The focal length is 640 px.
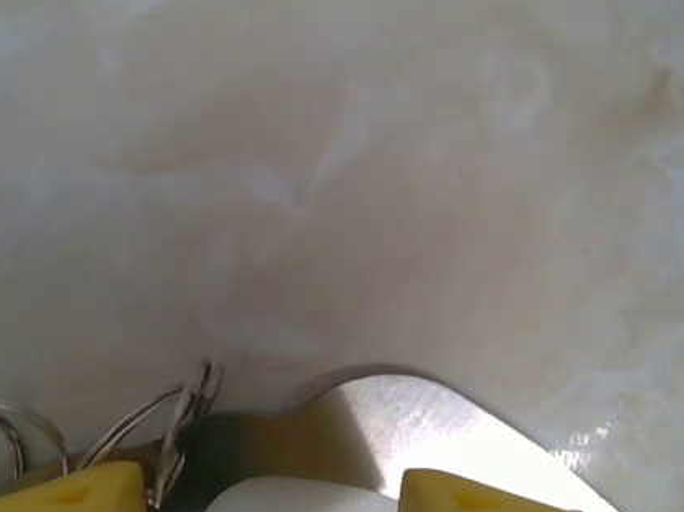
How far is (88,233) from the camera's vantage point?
0.102 metres

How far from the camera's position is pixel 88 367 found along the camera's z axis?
10.2 centimetres

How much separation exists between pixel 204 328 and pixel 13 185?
0.039 metres

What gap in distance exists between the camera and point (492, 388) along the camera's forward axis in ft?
0.400

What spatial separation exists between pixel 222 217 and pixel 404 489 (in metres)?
0.052

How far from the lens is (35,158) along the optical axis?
0.100 m

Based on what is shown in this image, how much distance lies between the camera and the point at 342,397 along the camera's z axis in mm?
114

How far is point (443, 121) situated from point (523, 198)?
0.021m

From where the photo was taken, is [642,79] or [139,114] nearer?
[139,114]

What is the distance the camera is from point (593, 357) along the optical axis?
12.7cm

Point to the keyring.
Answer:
[394,429]

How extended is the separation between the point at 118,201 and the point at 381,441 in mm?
62

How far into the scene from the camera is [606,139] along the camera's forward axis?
127 millimetres

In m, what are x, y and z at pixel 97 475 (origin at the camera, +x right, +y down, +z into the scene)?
(-0.033, 0.029, 0.082)

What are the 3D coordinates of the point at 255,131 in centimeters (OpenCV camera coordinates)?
(-1.5, -2.1, 10.9)

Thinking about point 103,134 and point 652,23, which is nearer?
point 103,134

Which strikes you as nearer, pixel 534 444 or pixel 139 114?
pixel 139 114

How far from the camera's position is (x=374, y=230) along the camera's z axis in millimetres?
115
